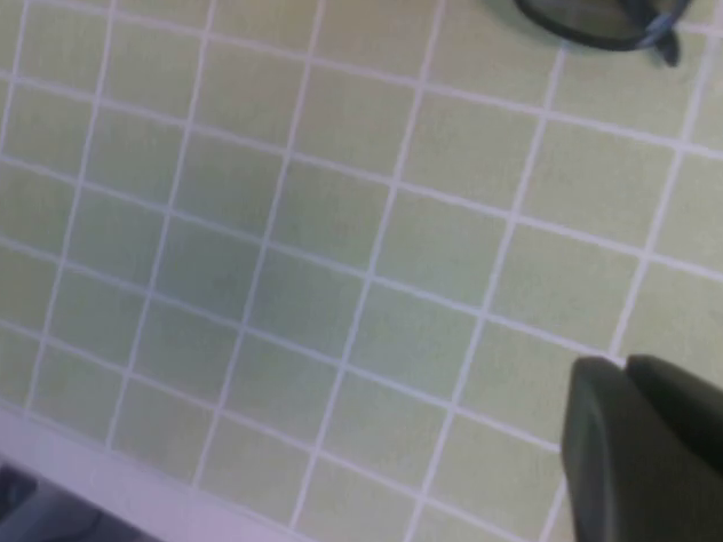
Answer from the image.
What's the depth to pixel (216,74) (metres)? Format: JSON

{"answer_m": 0.307}

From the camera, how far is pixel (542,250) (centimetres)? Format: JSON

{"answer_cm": 27.8}

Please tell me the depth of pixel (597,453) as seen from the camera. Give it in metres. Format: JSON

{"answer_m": 0.088}

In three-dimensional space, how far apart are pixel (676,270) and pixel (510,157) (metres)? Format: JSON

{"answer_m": 0.076}

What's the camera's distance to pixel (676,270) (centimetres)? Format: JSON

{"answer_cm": 26.5}

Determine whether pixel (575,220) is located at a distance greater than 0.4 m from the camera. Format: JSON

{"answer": false}

